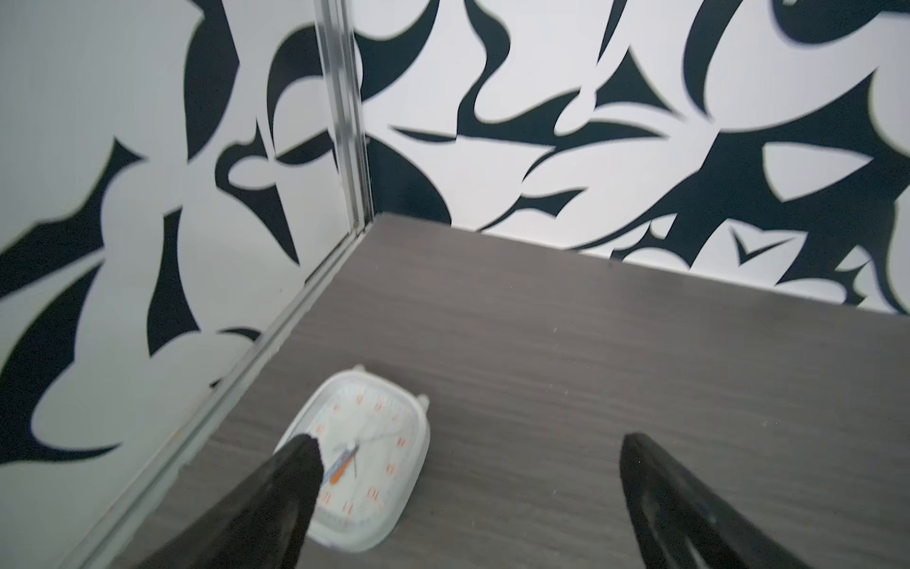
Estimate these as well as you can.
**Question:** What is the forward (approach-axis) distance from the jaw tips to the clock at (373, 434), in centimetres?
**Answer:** Roughly 9.3 cm.

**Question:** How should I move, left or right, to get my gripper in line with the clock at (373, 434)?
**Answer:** Left.

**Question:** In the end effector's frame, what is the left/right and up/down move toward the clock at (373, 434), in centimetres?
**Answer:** 6.4 cm to the left / 10.9 cm down.

